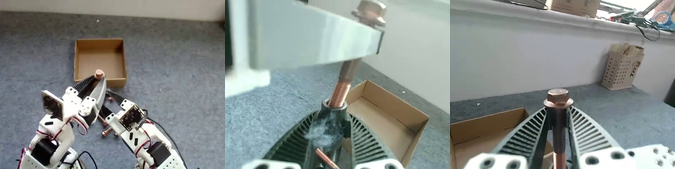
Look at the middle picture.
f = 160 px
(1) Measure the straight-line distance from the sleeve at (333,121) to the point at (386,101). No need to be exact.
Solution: ~28 cm
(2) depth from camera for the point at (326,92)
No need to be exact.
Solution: ~39 cm
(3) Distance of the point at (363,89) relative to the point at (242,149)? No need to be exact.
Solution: ~27 cm
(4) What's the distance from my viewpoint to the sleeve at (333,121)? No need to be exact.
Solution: ~11 cm
